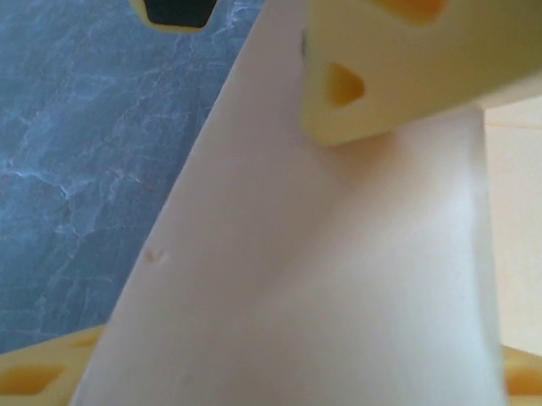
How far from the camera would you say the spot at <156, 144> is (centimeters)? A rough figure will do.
19cm
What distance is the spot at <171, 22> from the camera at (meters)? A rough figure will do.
0.09m
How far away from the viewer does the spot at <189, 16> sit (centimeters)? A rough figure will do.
9cm
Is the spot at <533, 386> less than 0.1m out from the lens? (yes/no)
yes
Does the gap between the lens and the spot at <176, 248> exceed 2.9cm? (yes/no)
yes
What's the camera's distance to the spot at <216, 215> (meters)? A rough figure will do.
0.07m
